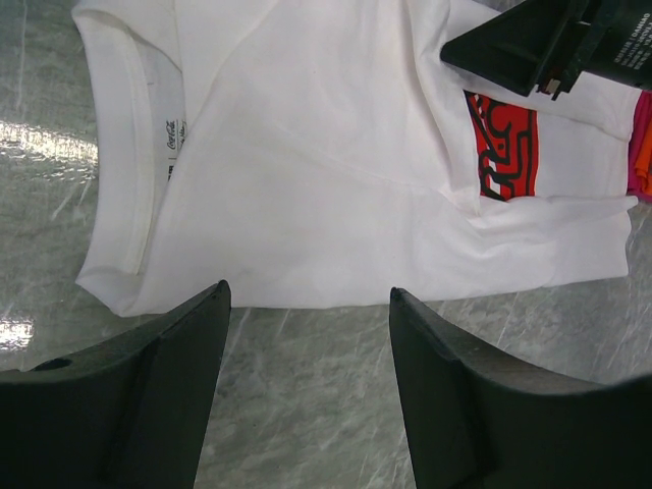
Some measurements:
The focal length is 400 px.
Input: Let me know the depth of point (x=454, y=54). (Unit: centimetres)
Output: About 31.4 cm
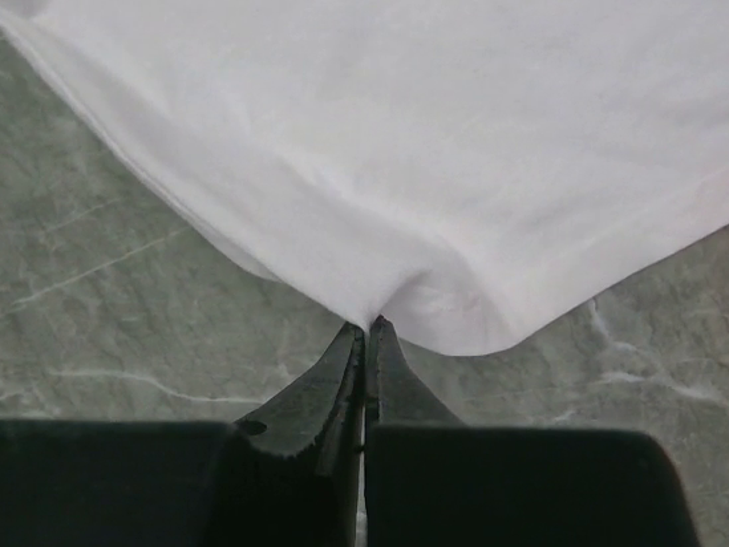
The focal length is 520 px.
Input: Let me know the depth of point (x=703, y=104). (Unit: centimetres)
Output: About 21.9 cm
